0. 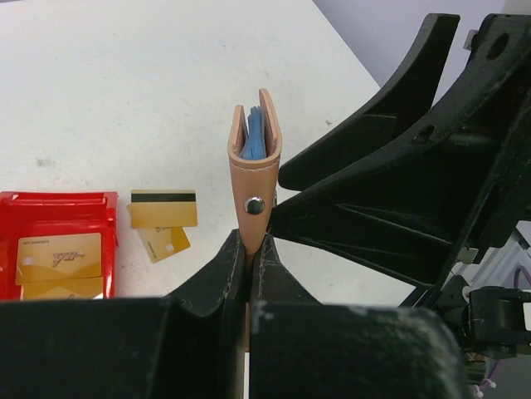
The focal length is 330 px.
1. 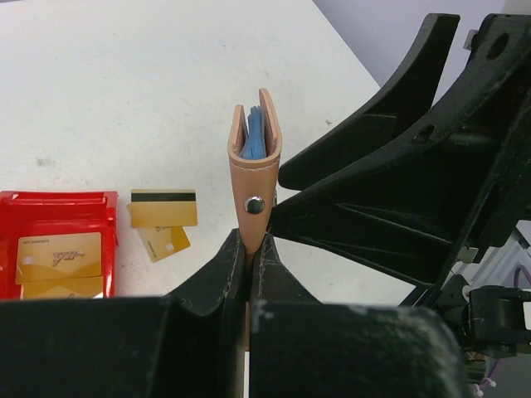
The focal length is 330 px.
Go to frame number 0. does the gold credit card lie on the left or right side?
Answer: Left
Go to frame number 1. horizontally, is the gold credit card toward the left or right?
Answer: Left
